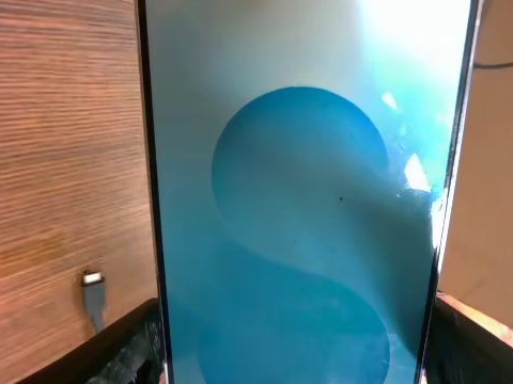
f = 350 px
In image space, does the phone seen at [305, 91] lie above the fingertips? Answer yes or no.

yes

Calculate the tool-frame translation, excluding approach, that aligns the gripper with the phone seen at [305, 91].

0.3 cm right and 5.9 cm up

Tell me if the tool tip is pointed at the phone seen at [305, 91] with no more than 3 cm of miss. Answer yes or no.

no

